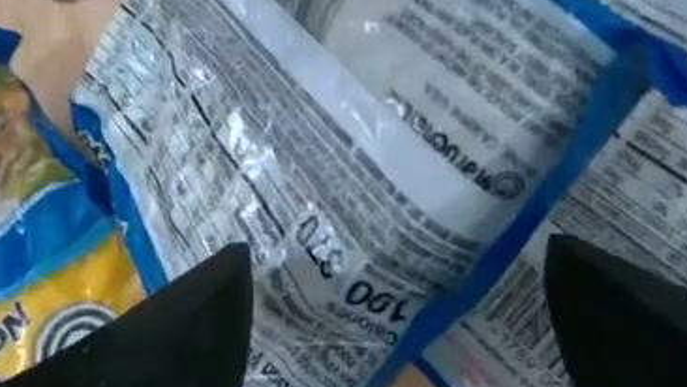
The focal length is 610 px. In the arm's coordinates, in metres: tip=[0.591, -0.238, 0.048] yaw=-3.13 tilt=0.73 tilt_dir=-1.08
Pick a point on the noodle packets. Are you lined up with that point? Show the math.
Noodle packets: pixel (355, 190)
Spot straight below the gripper: (396, 277)
Error right in the image ≈ -0.003 m
Error up in the image ≈ 0.013 m
Image right, in the arm's axes = (cos(yaw), sin(yaw)) = (cos(-3.13), sin(-3.13)) = (-1.000, -0.012)
Image up, in the arm's axes = (-sin(yaw), cos(yaw)) = (0.012, -1.000)
Move = error right × image right + error up × image up = -0.003 × (-1.000, -0.012) + 0.013 × (0.012, -1.000) = (0.003, -0.013) m
Goal = tip + move = (0.591, -0.238) + (0.003, -0.013) = (0.594, -0.251) m
Distance to move = √(0.003² + (-0.013)²) = 0.013 m
Lined up (within 0.02 m)? 0.013 < 0.02, so yes
